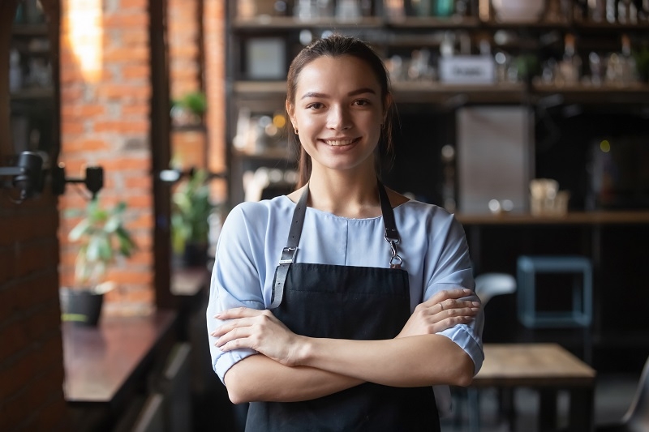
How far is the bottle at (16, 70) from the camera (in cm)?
164.6
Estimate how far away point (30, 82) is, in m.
1.768
